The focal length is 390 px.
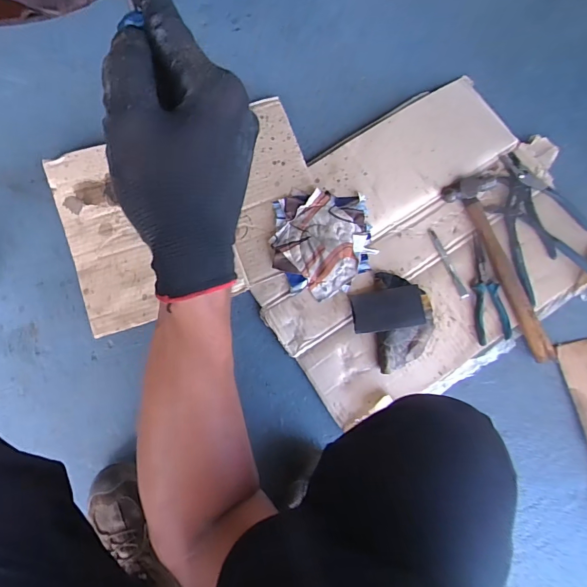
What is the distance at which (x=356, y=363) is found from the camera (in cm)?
67.3

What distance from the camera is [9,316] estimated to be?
63.7 cm

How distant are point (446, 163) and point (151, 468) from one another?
69.0 centimetres

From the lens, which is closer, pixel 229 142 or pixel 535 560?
pixel 229 142

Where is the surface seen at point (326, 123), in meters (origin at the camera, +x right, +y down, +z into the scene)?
(0.060, -0.317, 0.720)

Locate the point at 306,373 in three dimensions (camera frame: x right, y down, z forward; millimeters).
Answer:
(21, 137, 665)

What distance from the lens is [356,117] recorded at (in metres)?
0.728

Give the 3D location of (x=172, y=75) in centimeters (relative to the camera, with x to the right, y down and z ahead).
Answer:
(-6.7, -12.0, 21.0)

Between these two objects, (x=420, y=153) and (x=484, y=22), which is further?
(x=484, y=22)

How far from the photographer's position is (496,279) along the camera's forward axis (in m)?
0.696

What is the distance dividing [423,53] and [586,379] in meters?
0.696

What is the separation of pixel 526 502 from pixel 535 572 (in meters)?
0.110

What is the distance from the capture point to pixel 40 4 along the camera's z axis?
25.4 centimetres

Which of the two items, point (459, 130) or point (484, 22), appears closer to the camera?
point (459, 130)

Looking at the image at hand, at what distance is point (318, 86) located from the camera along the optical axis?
740 millimetres

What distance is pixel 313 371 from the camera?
66.4cm

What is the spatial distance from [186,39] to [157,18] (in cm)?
2.0

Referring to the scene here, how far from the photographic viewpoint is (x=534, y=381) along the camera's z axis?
70.0 centimetres

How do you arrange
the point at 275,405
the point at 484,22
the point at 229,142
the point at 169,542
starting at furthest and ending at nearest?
the point at 484,22 > the point at 275,405 > the point at 169,542 > the point at 229,142

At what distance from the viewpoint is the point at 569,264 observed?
2.440ft

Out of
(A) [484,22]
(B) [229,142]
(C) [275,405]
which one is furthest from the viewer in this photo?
(A) [484,22]

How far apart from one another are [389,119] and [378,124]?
0.076ft

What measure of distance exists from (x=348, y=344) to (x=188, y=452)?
0.421 metres
